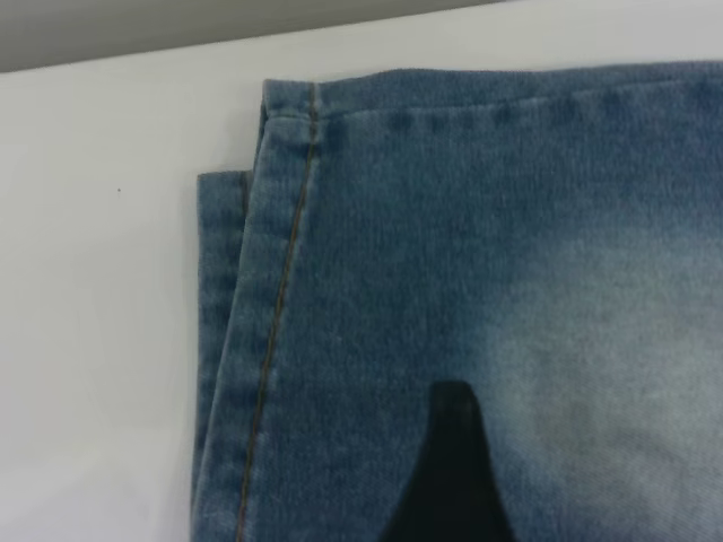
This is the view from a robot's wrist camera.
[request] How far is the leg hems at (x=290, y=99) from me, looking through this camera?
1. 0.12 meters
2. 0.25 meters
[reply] 2.
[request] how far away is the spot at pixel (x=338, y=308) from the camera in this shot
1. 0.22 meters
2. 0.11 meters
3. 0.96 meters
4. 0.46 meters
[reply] 1.
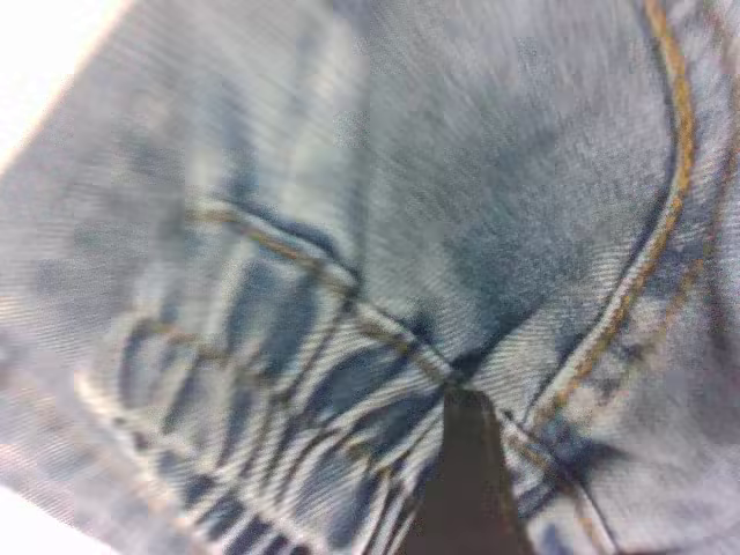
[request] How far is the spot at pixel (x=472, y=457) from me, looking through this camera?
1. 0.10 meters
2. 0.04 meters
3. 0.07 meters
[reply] 1.
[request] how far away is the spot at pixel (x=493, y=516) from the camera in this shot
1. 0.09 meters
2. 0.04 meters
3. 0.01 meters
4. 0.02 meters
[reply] 1.
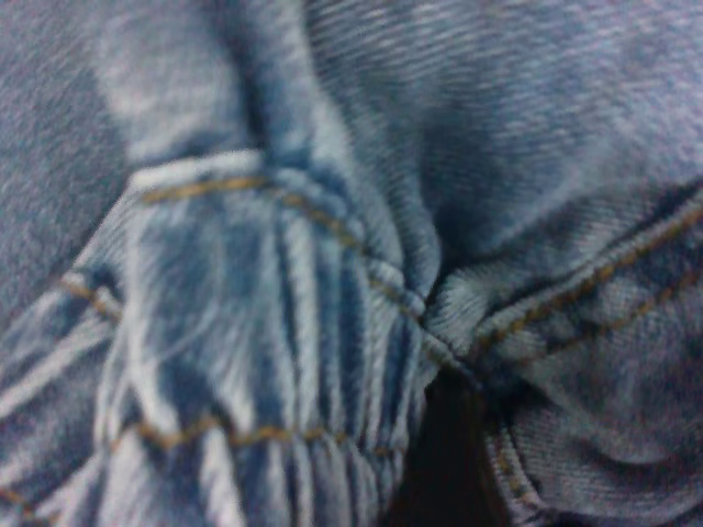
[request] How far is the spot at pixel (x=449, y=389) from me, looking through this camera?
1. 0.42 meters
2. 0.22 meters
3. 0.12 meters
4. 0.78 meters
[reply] 3.
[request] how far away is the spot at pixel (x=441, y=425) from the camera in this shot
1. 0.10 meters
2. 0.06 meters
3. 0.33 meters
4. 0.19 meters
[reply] 1.
